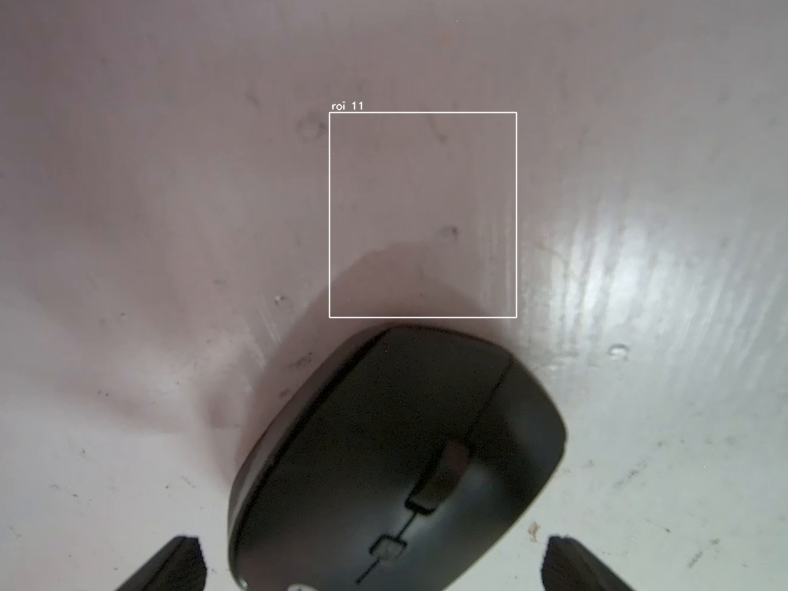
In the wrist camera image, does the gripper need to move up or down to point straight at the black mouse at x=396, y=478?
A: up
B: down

A: up

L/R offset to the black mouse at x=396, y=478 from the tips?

right 0.5cm

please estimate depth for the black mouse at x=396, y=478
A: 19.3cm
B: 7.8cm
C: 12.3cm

B: 7.8cm

